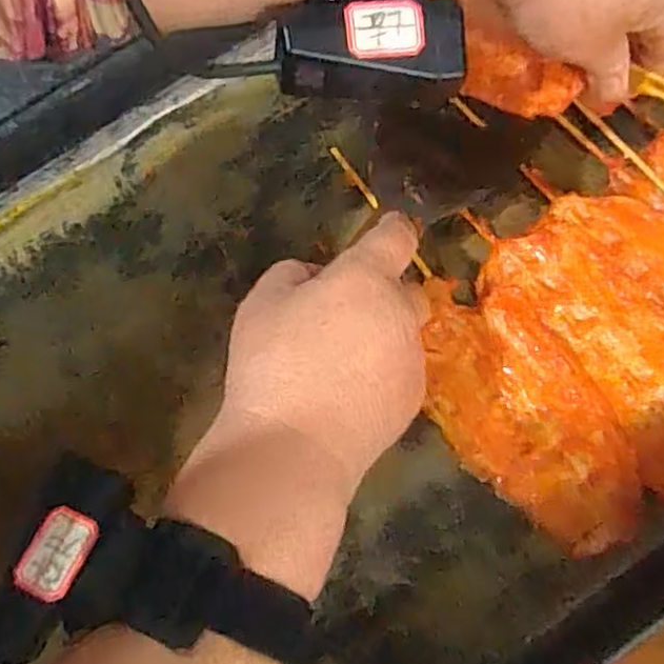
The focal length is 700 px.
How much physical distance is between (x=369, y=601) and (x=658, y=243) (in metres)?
0.242

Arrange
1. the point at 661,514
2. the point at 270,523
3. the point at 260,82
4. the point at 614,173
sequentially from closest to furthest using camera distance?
the point at 270,523 < the point at 661,514 < the point at 614,173 < the point at 260,82

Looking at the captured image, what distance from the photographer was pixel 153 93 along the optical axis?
0.431m

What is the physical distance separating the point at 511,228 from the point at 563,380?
0.096 metres

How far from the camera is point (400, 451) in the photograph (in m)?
0.364

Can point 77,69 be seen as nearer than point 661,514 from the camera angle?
No

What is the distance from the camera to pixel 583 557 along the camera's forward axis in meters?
0.335

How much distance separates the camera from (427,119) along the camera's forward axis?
425 millimetres

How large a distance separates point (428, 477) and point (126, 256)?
21.8 centimetres

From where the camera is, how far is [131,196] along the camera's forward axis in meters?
0.433

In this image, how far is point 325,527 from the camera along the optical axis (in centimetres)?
23.9

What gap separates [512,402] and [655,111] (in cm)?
19.7

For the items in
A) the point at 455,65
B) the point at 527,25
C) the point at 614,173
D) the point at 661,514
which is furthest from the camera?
the point at 614,173

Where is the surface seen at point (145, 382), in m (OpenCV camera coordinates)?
(-0.106, 0.029, 0.396)

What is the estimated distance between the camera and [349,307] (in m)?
0.267

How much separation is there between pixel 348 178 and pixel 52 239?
0.607 ft

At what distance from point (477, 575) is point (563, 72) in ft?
0.842

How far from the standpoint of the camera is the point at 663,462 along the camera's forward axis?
34.3cm

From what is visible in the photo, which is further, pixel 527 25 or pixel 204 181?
pixel 204 181

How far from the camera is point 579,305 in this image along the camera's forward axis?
1.218ft

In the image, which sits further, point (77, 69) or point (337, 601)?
point (77, 69)

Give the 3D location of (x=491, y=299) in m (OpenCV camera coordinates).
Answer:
(0.087, -0.018, 0.379)

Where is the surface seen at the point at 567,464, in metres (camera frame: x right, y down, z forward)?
(0.118, 0.067, 0.347)
